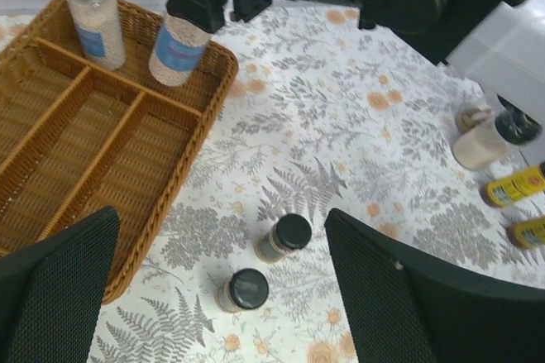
Would a move to the left bring the gripper in line with the silver-lidded jar at [98, 38]? True or false?
True
Estimate the left/right move needed to align the gripper with the wicker tray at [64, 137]. Roughly is fine. Write numbers in words.
Twenty-two centimetres left
how far is the wicker tray in front of gripper along the direction its pointing
Roughly is fine. Write numbers in words.
Twenty-seven centimetres
Along the approach axis only, how far from the fingertips to the silver-lidded jar at [98, 38]? Roughly is fine. Write numbers in words.
Thirty-six centimetres
